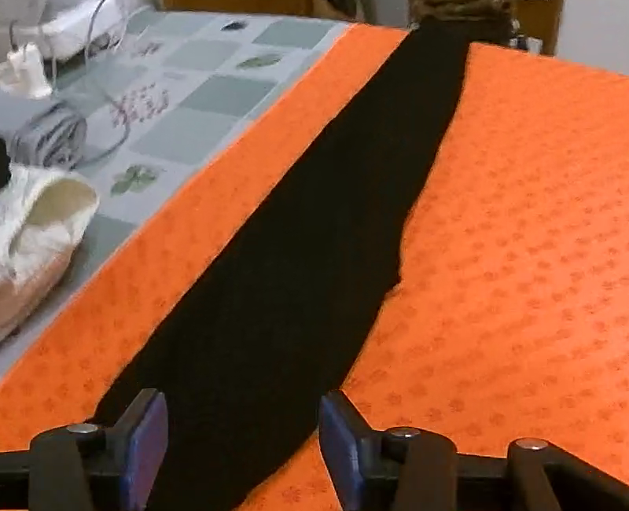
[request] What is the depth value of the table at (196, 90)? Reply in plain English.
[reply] 72.5 cm.
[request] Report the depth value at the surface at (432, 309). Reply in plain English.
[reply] About 44.2 cm.
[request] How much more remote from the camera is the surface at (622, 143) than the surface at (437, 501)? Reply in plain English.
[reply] Around 51.8 cm, I think.
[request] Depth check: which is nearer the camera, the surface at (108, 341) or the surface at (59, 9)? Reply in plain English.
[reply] The nearer one is the surface at (108, 341).
